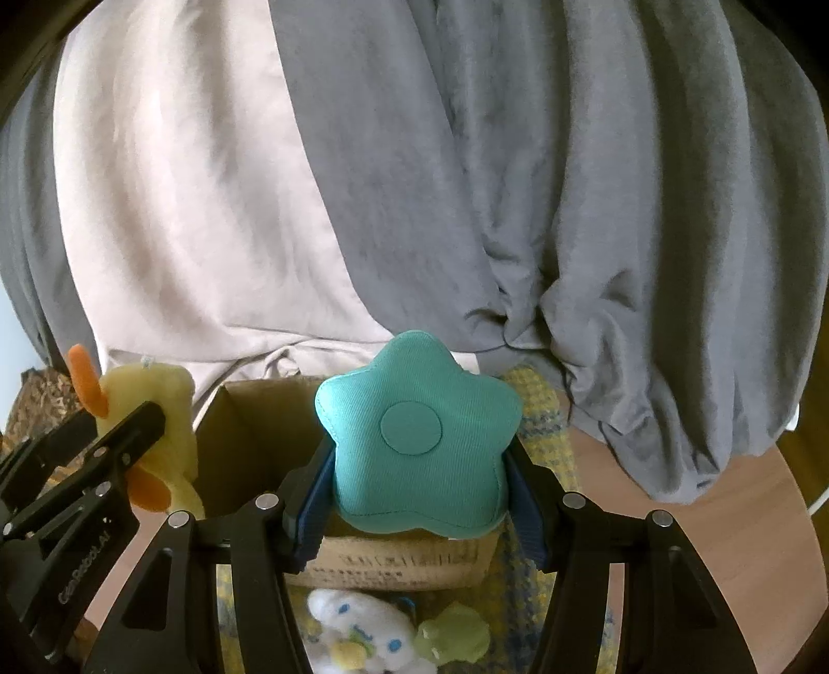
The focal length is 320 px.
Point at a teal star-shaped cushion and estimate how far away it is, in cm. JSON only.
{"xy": [417, 438], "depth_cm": 10.0}
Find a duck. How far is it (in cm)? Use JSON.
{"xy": [179, 436], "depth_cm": 12.9}
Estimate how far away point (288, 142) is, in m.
0.29
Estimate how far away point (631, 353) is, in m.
0.34
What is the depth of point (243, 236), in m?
0.29
